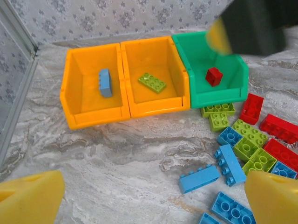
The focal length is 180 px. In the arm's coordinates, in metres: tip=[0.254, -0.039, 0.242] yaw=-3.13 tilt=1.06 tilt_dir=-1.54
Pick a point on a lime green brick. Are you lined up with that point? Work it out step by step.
Lime green brick: pixel (152, 82)
Going straight down, the gripper lands at: (158, 221)
Offset right in the picture ≈ -0.010 m
Offset up in the picture ≈ 0.281 m
Picture right, in the arm's axes = (cos(yaw), sin(yaw)) = (cos(-3.13), sin(-3.13)) = (-1.000, -0.012)
Picture up, in the arm's axes = (-sin(yaw), cos(yaw)) = (0.012, -1.000)
Move = offset right · picture right + offset up · picture up = -0.010 · (-1.000, -0.012) + 0.281 · (0.012, -1.000) = (0.013, -0.281) m
Target = tip + move = (0.254, -0.039) + (0.013, -0.281) = (0.267, -0.320) m
Distance to move = √(0.013² + (-0.281)²) = 0.281 m
Lined up (within 0.02 m)? 0.281 ≥ 0.02, so no
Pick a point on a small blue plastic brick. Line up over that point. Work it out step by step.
Small blue plastic brick: pixel (106, 83)
Going straight down, the gripper lands at: (158, 221)
Offset right in the picture ≈ -0.112 m
Offset up in the picture ≈ 0.261 m
Picture right, in the arm's axes = (cos(yaw), sin(yaw)) = (cos(-3.13), sin(-3.13)) = (-1.000, -0.012)
Picture up, in the arm's axes = (-sin(yaw), cos(yaw)) = (0.012, -1.000)
Move = offset right · picture right + offset up · picture up = -0.112 · (-1.000, -0.012) + 0.261 · (0.012, -1.000) = (0.115, -0.260) m
Target = tip + move = (0.254, -0.039) + (0.115, -0.260) = (0.369, -0.299) m
Distance to move = √(0.115² + (-0.260)²) = 0.284 m
Lined up already (within 0.02 m)? 0.284 ≥ 0.02, so no
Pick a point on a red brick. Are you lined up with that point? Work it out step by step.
Red brick: pixel (214, 76)
Going straight down, the gripper lands at: (158, 221)
Offset right in the picture ≈ 0.131 m
Offset up in the picture ≈ 0.281 m
Picture right, in the arm's axes = (cos(yaw), sin(yaw)) = (cos(-3.13), sin(-3.13)) = (-1.000, -0.012)
Picture up, in the arm's axes = (-sin(yaw), cos(yaw)) = (0.012, -1.000)
Move = offset right · picture right + offset up · picture up = 0.131 · (-1.000, -0.012) + 0.281 · (0.012, -1.000) = (-0.128, -0.283) m
Target = tip + move = (0.254, -0.039) + (-0.128, -0.283) = (0.126, -0.322) m
Distance to move = √((-0.128)² + (-0.283)²) = 0.311 m
Lined up (within 0.02 m)? 0.311 ≥ 0.02, so no
